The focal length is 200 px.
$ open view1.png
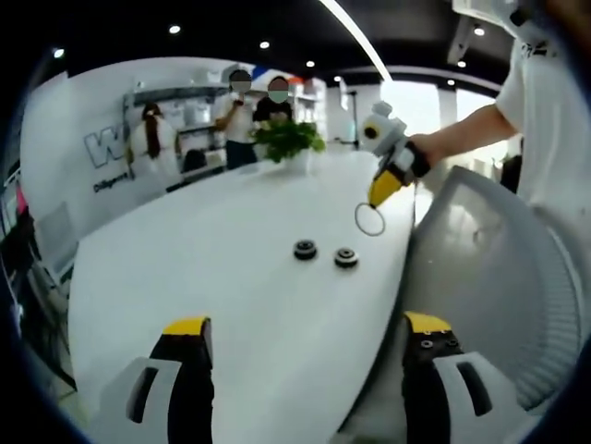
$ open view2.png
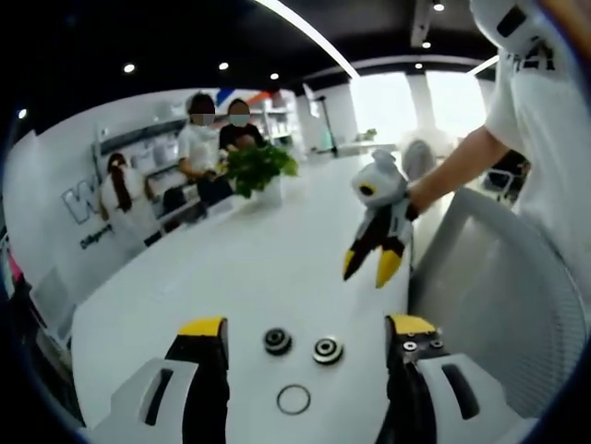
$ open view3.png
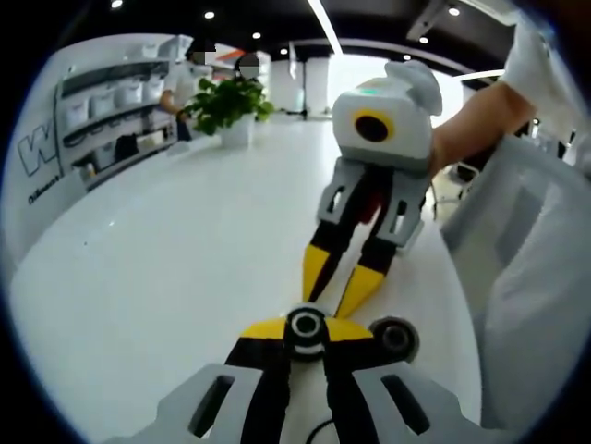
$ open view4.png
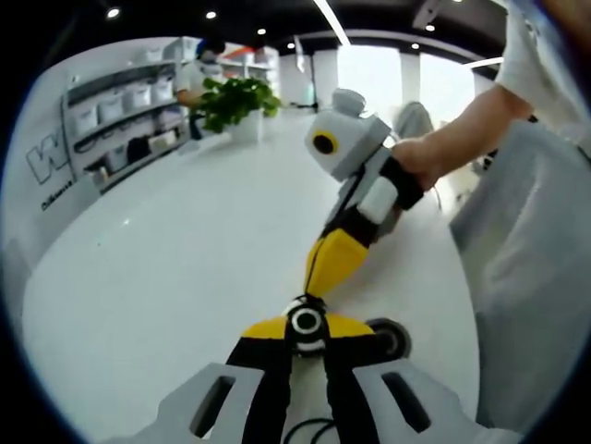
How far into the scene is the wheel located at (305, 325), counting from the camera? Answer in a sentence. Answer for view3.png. The depth is 0.120 meters.
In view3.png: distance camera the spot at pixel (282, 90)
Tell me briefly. Around 4.185 meters.
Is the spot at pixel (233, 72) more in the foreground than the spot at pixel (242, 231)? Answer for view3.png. No.
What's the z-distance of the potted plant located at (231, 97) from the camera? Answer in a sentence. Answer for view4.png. It's roughly 0.561 meters from the lens.
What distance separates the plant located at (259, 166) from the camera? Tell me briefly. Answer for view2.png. About 0.819 meters.
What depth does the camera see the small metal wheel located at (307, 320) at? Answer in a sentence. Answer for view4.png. That's 0.117 meters.
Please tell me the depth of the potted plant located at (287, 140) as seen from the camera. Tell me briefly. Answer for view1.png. Approximately 0.909 meters.
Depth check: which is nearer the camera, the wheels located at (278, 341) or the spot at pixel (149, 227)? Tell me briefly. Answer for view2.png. The wheels located at (278, 341).
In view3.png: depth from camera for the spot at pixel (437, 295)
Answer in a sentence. It's roughly 0.152 meters from the lens.
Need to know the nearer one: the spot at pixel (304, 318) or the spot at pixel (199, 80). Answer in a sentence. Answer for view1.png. The spot at pixel (304, 318) sits closer.
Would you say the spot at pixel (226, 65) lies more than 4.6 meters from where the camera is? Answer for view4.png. No.
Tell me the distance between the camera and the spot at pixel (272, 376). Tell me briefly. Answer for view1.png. 0.166 meters.
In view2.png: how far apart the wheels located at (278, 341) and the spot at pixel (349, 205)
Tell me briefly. roughly 0.547 meters
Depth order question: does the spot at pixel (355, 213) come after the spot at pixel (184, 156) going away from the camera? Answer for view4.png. No.
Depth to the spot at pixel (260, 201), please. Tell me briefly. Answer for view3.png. About 0.308 meters.
